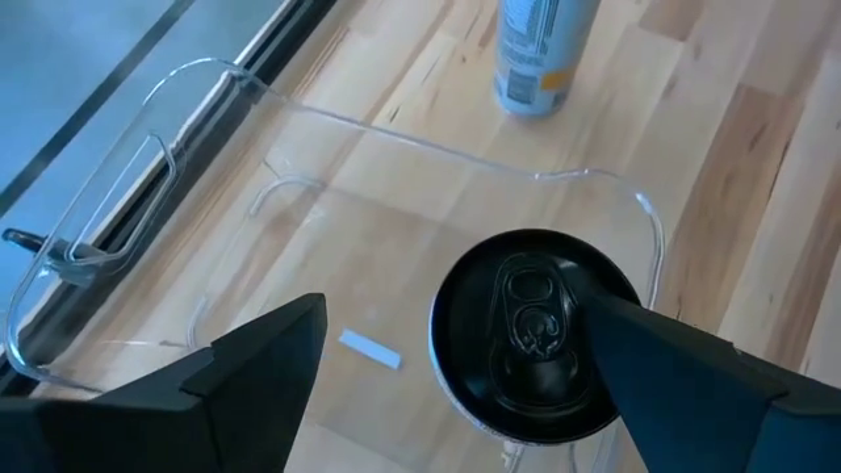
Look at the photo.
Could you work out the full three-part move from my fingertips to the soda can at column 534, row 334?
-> 1.8 cm right, 0.3 cm down, 0.4 cm back
